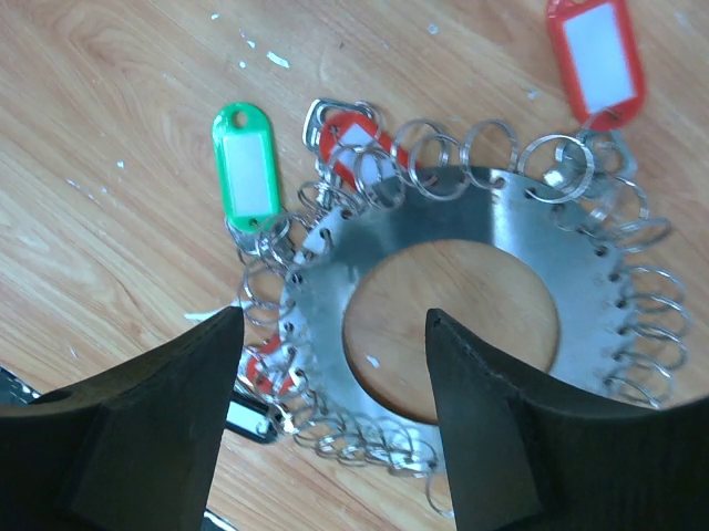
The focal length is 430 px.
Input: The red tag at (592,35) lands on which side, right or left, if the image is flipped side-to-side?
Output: Left.
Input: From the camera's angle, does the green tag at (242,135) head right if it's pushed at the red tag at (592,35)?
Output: Yes.
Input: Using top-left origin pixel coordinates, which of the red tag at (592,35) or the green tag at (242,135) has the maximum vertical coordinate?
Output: The green tag.
